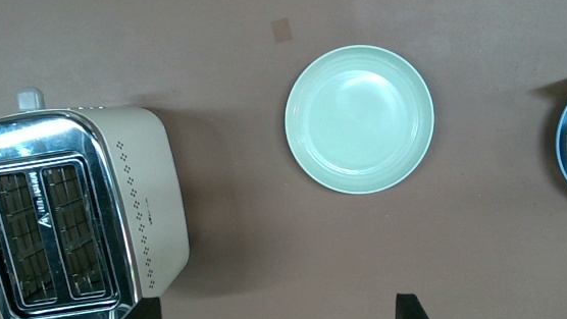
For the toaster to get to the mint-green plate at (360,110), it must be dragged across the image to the right.
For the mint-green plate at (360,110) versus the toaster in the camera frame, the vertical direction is up.
